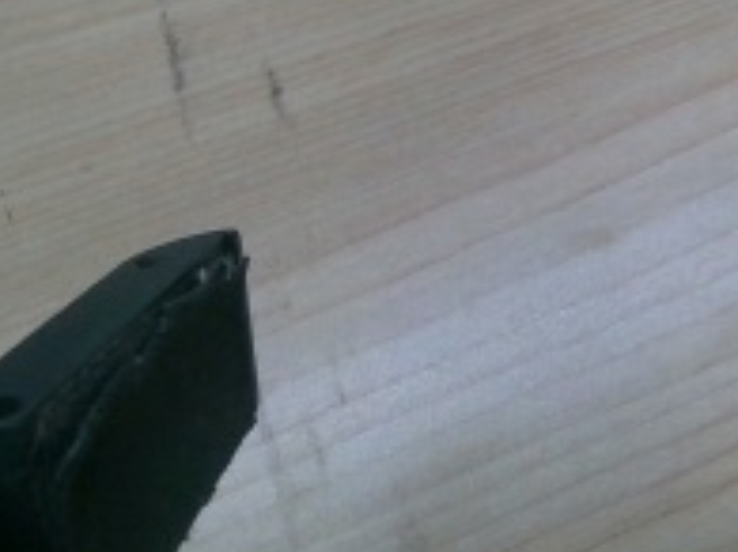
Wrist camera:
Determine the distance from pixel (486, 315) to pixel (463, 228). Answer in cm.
1.9 cm.
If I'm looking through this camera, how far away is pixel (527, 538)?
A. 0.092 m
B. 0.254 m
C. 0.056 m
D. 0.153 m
D. 0.153 m
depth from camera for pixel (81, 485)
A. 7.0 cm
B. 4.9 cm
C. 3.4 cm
A. 7.0 cm
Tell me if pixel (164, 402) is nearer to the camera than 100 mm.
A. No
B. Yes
B. Yes
